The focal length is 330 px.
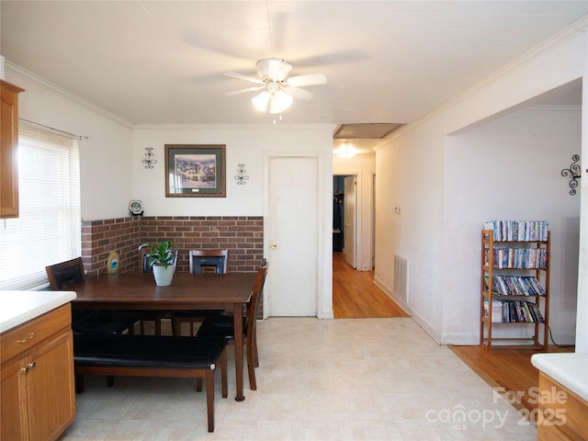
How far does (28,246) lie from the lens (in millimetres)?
2455

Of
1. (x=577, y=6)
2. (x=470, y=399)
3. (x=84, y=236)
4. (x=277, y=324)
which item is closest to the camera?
(x=577, y=6)

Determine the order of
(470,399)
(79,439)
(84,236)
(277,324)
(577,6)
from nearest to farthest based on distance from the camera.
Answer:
(577,6)
(79,439)
(470,399)
(84,236)
(277,324)

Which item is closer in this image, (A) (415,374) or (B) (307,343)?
(A) (415,374)

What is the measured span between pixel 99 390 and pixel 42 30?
7.83ft

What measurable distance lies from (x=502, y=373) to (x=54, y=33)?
392cm

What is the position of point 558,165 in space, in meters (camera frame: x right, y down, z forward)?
(2.57, -0.53, 3.19)

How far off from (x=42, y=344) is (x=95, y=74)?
1.85 meters

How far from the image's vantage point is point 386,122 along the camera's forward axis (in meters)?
3.78

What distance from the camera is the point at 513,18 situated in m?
1.68

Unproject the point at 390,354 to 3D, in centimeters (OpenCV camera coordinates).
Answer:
(88, 123, 302)

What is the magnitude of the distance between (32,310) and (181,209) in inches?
93.8

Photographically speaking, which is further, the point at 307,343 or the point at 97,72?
the point at 307,343

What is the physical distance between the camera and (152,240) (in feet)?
12.9

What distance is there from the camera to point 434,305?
3.42m

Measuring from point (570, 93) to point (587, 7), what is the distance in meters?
1.47

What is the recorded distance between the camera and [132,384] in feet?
8.26

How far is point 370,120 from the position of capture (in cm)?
369

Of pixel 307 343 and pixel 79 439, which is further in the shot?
pixel 307 343

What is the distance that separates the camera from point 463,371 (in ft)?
8.90

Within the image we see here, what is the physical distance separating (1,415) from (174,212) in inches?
105

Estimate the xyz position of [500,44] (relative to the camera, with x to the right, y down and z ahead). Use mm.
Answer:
(1218, -1039, 1938)

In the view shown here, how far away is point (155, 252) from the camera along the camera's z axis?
262cm
